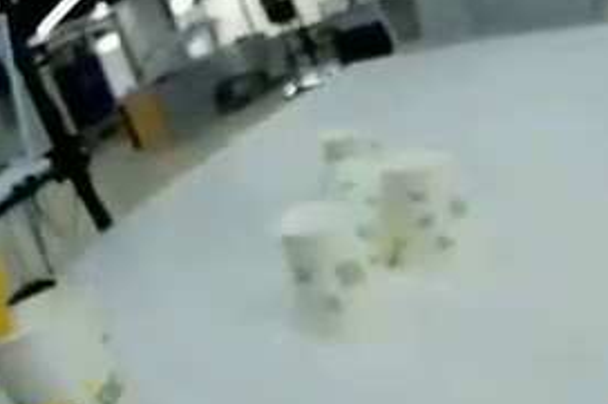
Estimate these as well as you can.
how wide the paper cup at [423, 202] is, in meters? My estimate is 0.06 meters.
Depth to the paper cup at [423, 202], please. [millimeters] Approximately 320 millimeters.
